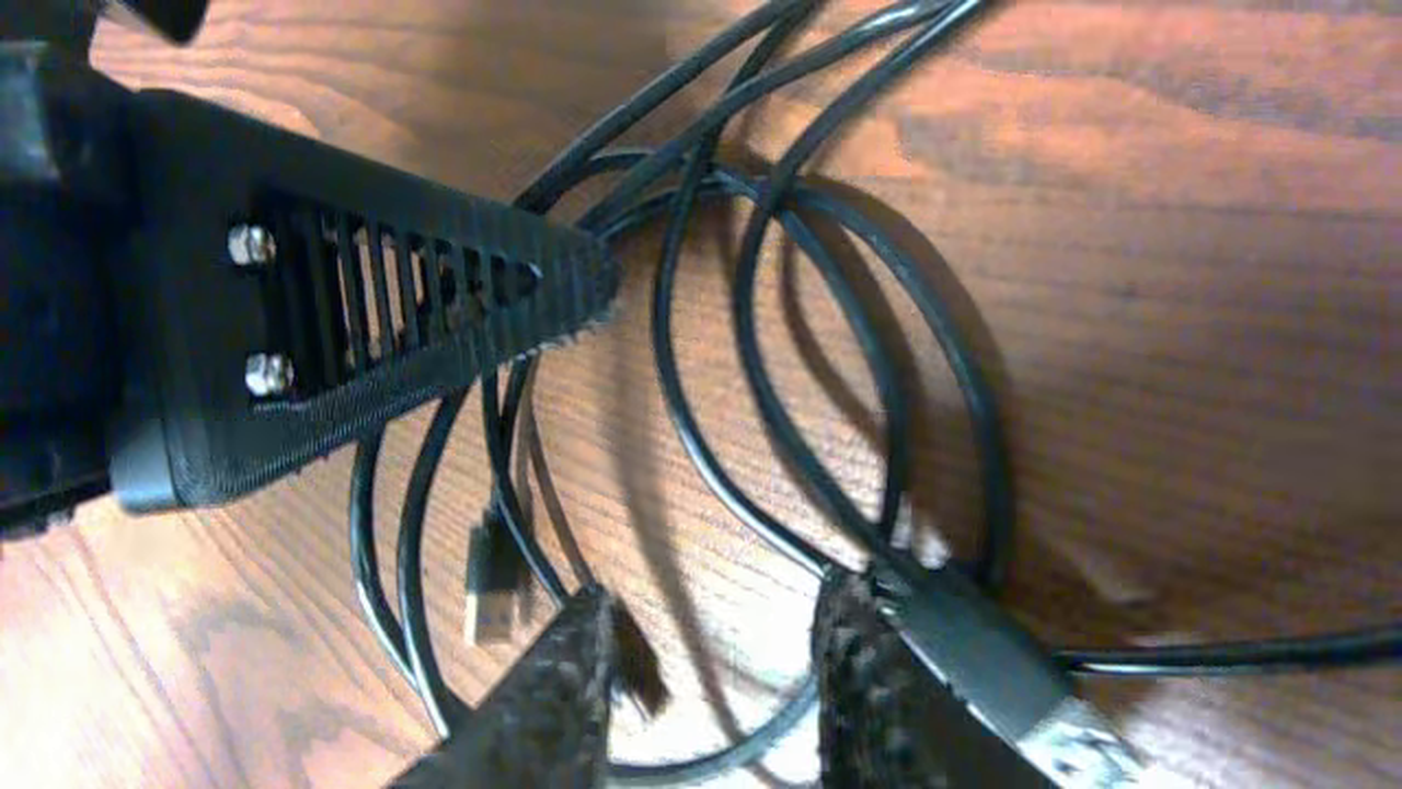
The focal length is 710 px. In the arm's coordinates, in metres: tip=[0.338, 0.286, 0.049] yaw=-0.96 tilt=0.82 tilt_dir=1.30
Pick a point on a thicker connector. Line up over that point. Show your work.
Thicker connector: pixel (989, 656)
Where the gripper would land: (854, 609)
Error right in the picture ≈ 0.027 m
Error up in the picture ≈ -0.005 m
Picture right, in the arm's axes = (cos(yaw), sin(yaw)) = (cos(-0.96), sin(-0.96)) = (0.574, -0.819)
Picture up, in the arm's axes = (-sin(yaw), cos(yaw)) = (0.819, 0.574)
Move = error right × picture right + error up × picture up = 0.027 × (0.574, -0.819) + (-0.005) × (0.819, 0.574) = (0.011, -0.025) m
New position = tip + move = (0.338, 0.286) + (0.011, -0.025) = (0.349, 0.261) m
Distance to move = √(0.011² + (-0.025)²) = 0.027 m
Lined up already (within 0.02 m)? 0.027 ≥ 0.02, so no
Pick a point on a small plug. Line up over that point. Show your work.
Small plug: pixel (493, 581)
Where the gripper would land: (854, 609)
Error right in the picture ≈ -0.103 m
Error up in the picture ≈ 0.000 m
Picture right, in the arm's axes = (cos(yaw), sin(yaw)) = (cos(-0.96), sin(-0.96)) = (0.574, -0.819)
Picture up, in the arm's axes = (-sin(yaw), cos(yaw)) = (0.819, 0.574)
Move = error right × picture right + error up × picture up = -0.103 × (0.574, -0.819) + 0.000 × (0.819, 0.574) = (-0.059, 0.084) m
New position = tip + move = (0.338, 0.286) + (-0.059, 0.084) = (0.279, 0.370) m
Distance to move = √((-0.059)² + 0.084²) = 0.103 m
Lined up already (within 0.02 m)? 0.103 ≥ 0.02, so no
